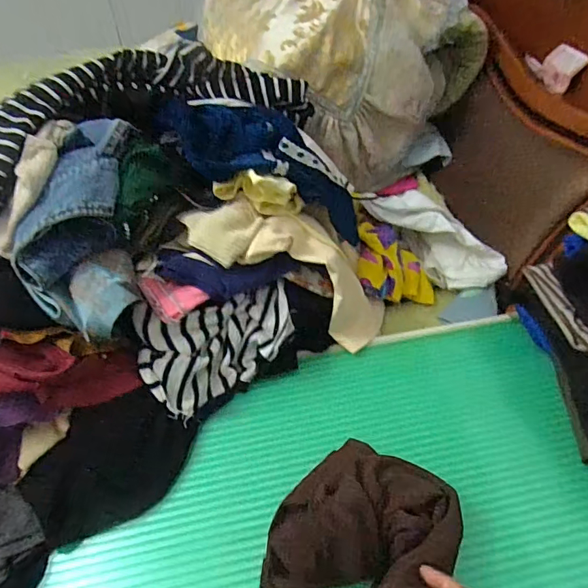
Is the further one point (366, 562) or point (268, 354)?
point (268, 354)

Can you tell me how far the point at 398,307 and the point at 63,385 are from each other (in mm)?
527

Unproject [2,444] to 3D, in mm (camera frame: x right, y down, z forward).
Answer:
(-343, 177, 543)

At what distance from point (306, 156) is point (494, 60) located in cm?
52.5

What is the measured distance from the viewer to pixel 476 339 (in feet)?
2.23

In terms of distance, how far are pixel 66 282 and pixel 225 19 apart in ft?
2.33

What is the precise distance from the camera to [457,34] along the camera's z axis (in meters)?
0.86

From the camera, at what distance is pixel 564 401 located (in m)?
0.61

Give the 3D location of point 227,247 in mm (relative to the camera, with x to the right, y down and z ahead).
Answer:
(-87, -61, 606)

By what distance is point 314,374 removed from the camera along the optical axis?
0.67 metres

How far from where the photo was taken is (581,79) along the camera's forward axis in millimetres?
876

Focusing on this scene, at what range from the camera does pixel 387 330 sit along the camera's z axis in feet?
2.53

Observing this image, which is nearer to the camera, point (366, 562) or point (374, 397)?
point (366, 562)

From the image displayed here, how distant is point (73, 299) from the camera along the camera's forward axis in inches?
22.06

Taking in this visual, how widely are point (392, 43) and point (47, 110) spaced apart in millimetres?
584

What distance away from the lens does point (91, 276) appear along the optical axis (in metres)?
0.57

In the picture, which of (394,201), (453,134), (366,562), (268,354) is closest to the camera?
(366,562)

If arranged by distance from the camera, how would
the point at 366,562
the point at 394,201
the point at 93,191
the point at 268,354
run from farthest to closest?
the point at 394,201, the point at 268,354, the point at 93,191, the point at 366,562

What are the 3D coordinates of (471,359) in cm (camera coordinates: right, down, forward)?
(25.5, 9.3, 66.5)

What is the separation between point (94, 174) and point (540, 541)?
688mm

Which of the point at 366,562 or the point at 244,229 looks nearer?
the point at 366,562

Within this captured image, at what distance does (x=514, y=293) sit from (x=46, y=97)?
760mm

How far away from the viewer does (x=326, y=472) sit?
55.3cm
